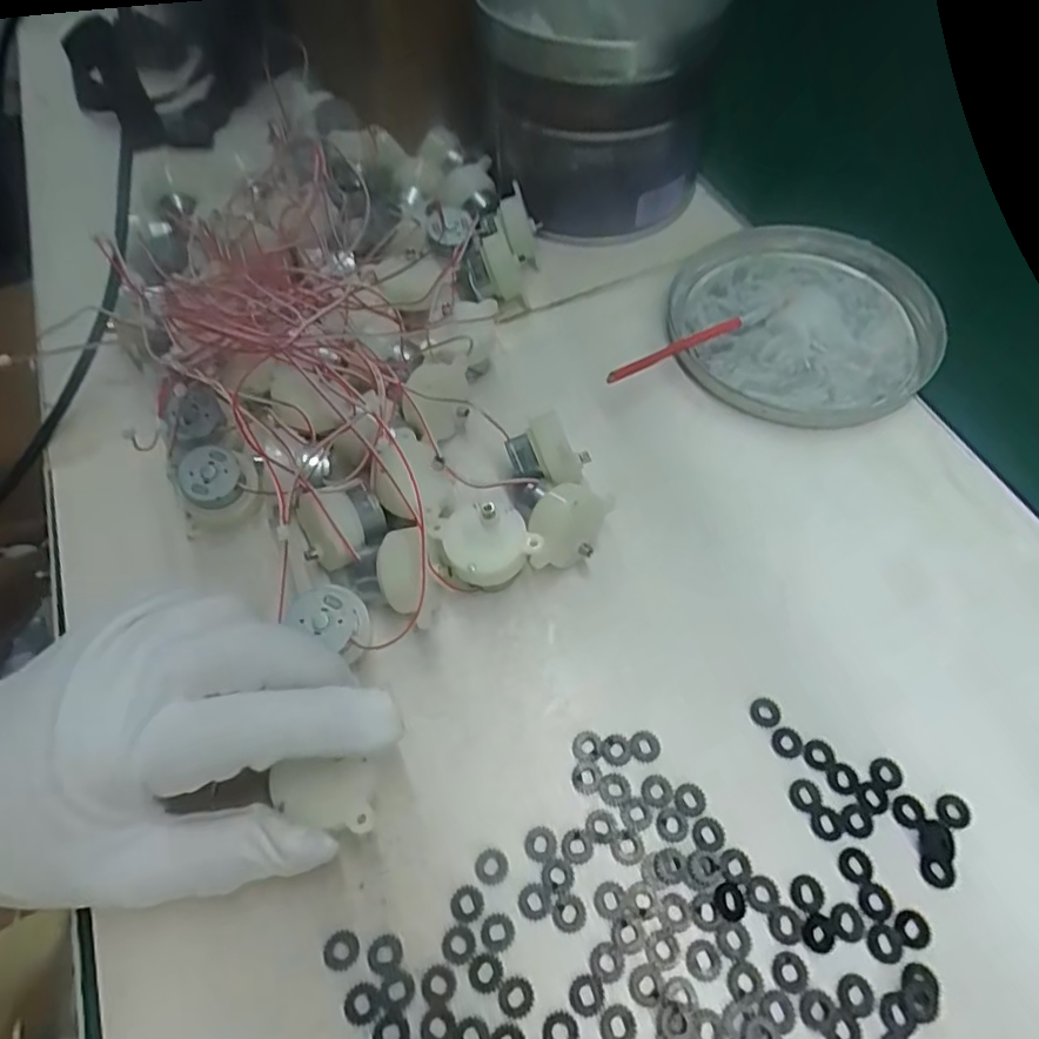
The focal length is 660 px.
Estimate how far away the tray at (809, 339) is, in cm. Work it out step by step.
Endpoints: (665, 327), (946, 327)
Real size ≈ 14.4 cm
Size in pixels = 946 - 665 = 281 px
Depth = focal length · real size / size in pixels = 660 · 14.4 / 281 = 33.8 cm
